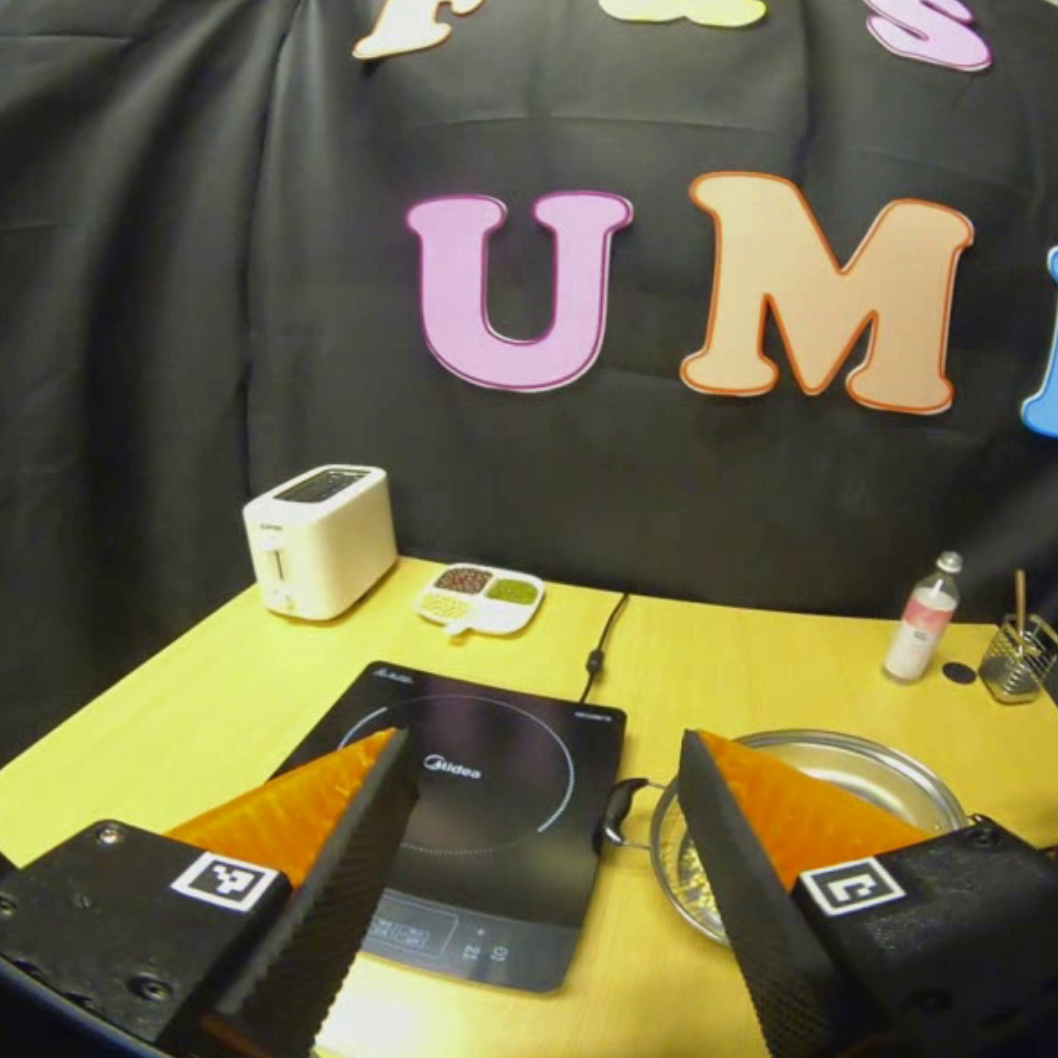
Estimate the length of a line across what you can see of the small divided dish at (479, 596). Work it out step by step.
Physical size ≈ 17.0 cm
Edge pixels: (415, 599), (542, 599)
Apparent size = 542 - 415 = 127 px
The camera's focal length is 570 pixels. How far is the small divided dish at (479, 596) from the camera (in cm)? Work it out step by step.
Distance from the camera = focal length × physical size / apparent size = 570 × 17.0 / 127 = 76.3 cm
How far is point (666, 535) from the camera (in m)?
0.763
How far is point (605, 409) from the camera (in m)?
0.720
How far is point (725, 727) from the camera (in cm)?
53.0
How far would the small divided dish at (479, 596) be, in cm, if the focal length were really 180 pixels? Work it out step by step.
Distance from the camera = focal length × physical size / apparent size = 180 × 17.0 / 127 = 24.1 cm
